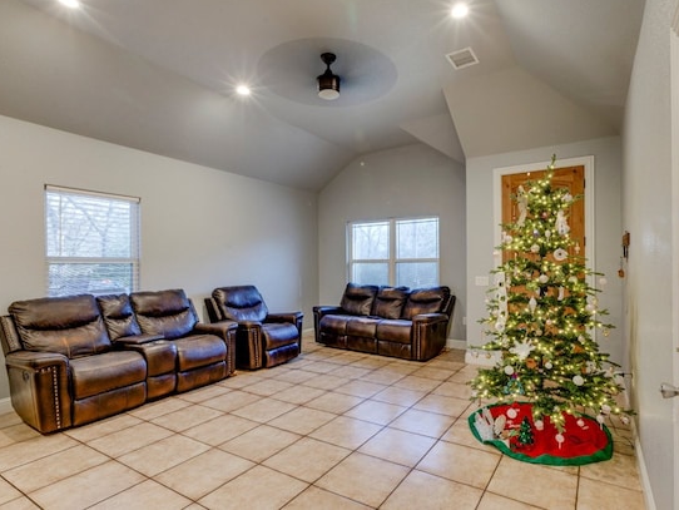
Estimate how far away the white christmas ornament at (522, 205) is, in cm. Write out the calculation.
Endpoints: (521, 185), (522, 225)
Actual size ≈ 30.2 cm
Apparent size = √((522 − 521)² + (225 − 185)²) = 40 px
Focal length ≈ 390 px
Distance = focal length × actual size / apparent size = 390 × 30.2 / 40 = 294.4 cm
